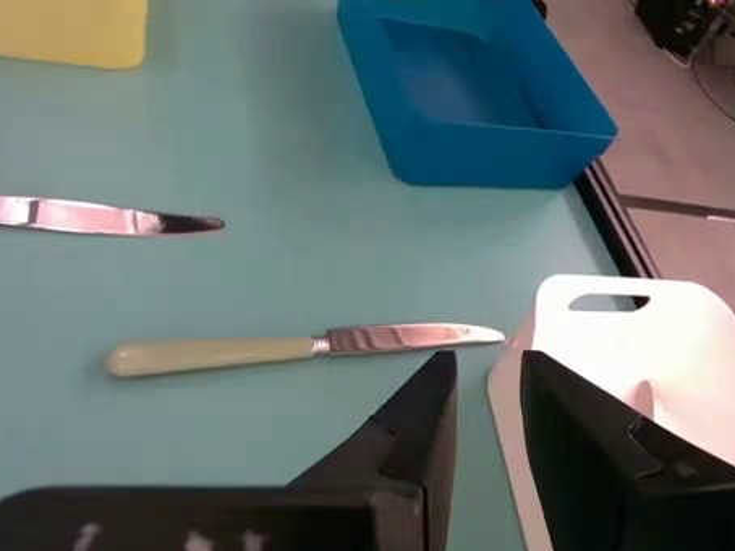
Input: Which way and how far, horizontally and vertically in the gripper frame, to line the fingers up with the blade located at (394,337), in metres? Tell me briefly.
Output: You'd move 0.043 metres to the left and 0.079 metres down.
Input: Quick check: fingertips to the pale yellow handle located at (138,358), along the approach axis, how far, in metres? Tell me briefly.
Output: 0.124 metres along the approach axis.
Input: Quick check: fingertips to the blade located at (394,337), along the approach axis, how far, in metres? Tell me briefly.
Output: 0.188 metres along the approach axis.
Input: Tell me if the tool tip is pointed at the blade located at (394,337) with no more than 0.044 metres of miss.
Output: No
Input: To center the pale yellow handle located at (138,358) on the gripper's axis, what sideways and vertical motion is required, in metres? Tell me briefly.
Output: You'd move 0.156 metres to the left and 0.060 metres down.
